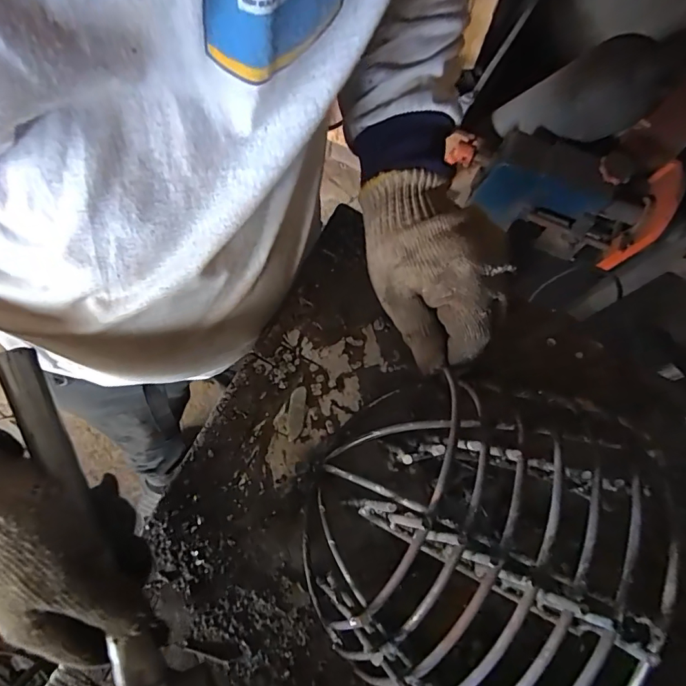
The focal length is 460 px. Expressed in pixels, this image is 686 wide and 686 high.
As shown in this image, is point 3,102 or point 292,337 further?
point 292,337

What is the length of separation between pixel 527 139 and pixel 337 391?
0.963 metres

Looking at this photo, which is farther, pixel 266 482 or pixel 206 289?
pixel 266 482

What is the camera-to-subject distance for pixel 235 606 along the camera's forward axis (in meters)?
0.302

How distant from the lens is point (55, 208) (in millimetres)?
219

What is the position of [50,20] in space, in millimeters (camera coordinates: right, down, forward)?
(-100, -108, 161)

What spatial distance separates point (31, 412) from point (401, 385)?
245mm

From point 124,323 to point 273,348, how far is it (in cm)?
11.6

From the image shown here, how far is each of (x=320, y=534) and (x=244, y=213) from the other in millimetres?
218

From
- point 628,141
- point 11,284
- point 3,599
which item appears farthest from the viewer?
point 628,141

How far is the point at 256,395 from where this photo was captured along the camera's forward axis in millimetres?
340

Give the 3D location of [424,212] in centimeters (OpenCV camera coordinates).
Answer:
(5.3, -8.5, 32.6)

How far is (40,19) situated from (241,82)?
3.12 inches

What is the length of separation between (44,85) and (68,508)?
0.645 ft

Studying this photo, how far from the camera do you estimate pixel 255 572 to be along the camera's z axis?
310 millimetres

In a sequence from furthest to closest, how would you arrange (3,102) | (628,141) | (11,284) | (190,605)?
(628,141)
(190,605)
(11,284)
(3,102)

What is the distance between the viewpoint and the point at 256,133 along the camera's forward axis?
242 mm

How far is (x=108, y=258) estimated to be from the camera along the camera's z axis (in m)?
0.236

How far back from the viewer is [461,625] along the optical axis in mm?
229

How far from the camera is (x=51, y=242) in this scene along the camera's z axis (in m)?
0.225

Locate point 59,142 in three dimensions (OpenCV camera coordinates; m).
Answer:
(-0.126, -0.087, 0.204)

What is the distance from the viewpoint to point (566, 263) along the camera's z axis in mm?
1111

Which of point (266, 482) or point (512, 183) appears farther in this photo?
point (512, 183)
